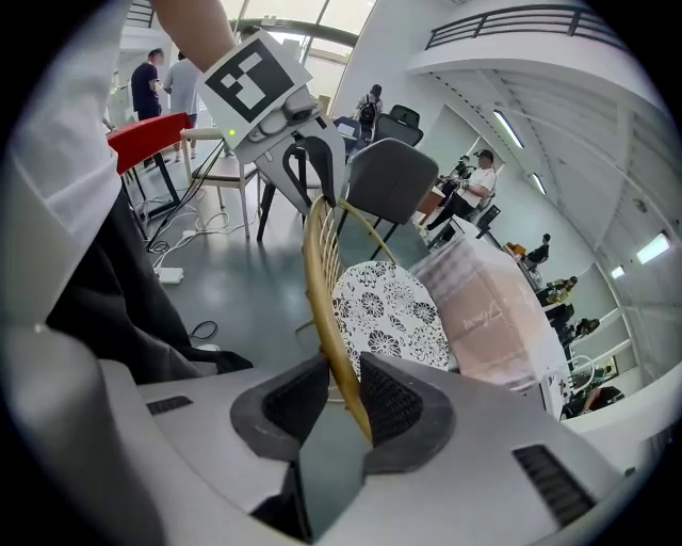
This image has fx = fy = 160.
Depth check: which is nearer the camera, the spot at pixel [248, 331] or the spot at pixel [276, 148]?
The spot at pixel [276, 148]
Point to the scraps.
I can't tell, because I don't see any scraps.
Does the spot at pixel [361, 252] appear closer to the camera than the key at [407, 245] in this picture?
I can't tell, because I don't see any key.
